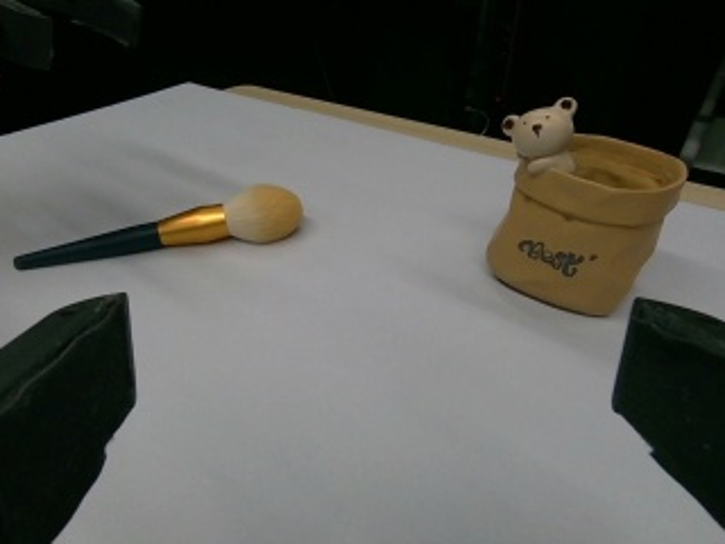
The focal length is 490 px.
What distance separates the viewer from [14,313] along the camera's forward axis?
0.271m

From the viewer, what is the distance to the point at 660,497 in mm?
191

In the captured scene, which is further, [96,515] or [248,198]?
[248,198]

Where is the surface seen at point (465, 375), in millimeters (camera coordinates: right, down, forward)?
(48, 49, 239)

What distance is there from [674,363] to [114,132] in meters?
0.565

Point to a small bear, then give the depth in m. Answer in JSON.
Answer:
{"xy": [538, 134], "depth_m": 0.243}

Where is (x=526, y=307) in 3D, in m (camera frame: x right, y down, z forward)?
(0.091, 0.019, 0.282)

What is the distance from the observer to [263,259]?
32.0 cm

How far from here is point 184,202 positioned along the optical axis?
38.2cm

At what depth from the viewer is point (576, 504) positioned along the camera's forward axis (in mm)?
188

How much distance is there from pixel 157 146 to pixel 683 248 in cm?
45.3

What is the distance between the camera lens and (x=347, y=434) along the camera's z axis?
0.691ft

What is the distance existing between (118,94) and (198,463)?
2.993 feet

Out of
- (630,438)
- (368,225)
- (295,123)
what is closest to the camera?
(630,438)

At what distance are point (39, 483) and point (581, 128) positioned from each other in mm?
1609

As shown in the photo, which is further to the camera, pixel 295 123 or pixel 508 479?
pixel 295 123

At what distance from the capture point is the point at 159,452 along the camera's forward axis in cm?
20.1

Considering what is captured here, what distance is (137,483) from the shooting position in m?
0.189
